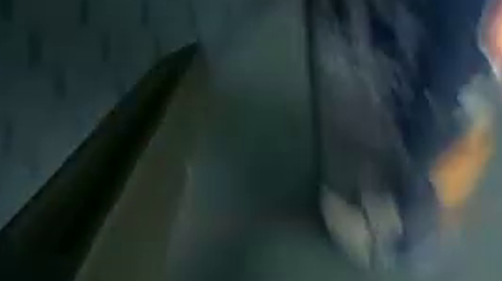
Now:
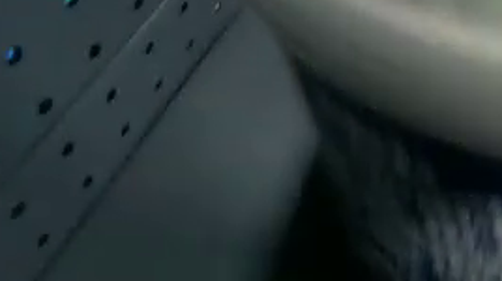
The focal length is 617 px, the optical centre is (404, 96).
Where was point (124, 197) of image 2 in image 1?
[225, 63]
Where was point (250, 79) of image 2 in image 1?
out of view
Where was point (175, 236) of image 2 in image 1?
[258, 93]
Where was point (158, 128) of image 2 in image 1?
[252, 21]
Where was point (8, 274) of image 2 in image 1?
hidden
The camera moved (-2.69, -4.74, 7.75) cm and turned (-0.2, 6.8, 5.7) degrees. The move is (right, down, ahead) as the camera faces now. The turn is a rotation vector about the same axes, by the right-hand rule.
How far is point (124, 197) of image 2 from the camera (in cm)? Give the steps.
Same point in image 1: (225, 63)
Lens distortion: small
With the camera's turn undone = (225, 63) rotated by (0.2, -6.8, -5.7) degrees = (140, 82)
Disparity in y = 82 - 197 = -115 px
Pixels from centre = 82 - 96 = -14 px
Depth = (focal length * move down - pixels from centre * move ahead) / disparity = (617 * (-4.74) - (-14) * 7.75) / (-115) = (-2924.58 - (-108.5)) / (-115) = -2816.08 / (-115) = 24.5 cm
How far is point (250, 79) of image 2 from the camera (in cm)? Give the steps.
Same point in image 1: out of view, so can't triangulate
Depth ≈ 29.0 cm
